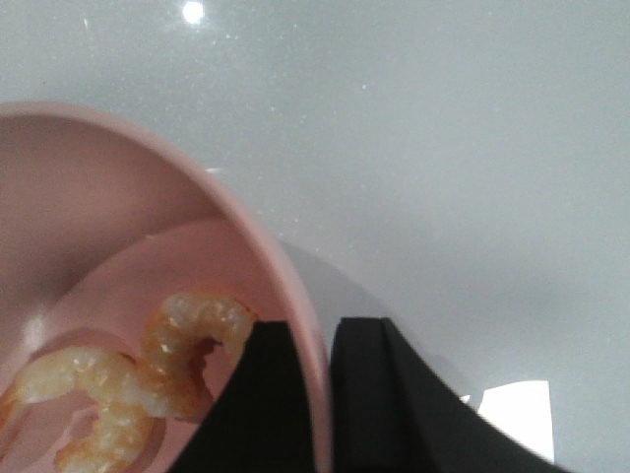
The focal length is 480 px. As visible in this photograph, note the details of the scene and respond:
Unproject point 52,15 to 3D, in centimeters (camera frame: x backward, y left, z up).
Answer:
(-16.7, 8.9, 7.2)

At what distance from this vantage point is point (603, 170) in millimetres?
142

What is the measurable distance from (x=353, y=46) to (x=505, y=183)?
0.063 m

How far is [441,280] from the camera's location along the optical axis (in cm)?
14.8

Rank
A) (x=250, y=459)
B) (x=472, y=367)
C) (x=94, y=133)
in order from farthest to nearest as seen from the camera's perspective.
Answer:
1. (x=472, y=367)
2. (x=94, y=133)
3. (x=250, y=459)

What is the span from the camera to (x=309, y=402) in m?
0.084

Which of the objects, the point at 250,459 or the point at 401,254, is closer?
the point at 250,459

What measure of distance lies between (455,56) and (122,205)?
11.0cm

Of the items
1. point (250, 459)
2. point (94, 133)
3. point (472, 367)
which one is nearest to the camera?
point (250, 459)

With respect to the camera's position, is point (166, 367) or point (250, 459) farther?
point (166, 367)

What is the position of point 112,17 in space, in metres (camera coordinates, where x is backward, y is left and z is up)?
(-0.164, 0.067, 0.069)

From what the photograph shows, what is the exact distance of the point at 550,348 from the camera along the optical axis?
14.4 centimetres

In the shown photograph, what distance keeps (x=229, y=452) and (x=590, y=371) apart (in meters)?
0.117

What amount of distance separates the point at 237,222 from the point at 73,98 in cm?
7.2

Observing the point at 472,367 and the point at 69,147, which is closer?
the point at 69,147

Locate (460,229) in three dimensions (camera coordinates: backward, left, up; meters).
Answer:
(-0.148, -0.045, -0.001)

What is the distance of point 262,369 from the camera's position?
92 mm

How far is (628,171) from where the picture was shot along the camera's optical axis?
14.1 cm

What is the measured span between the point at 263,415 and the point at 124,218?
9.0 cm

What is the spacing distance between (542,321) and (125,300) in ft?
0.424

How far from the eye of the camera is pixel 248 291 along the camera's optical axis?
5.97 inches

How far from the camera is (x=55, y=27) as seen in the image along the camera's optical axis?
16.7 cm

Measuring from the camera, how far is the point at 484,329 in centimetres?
14.7
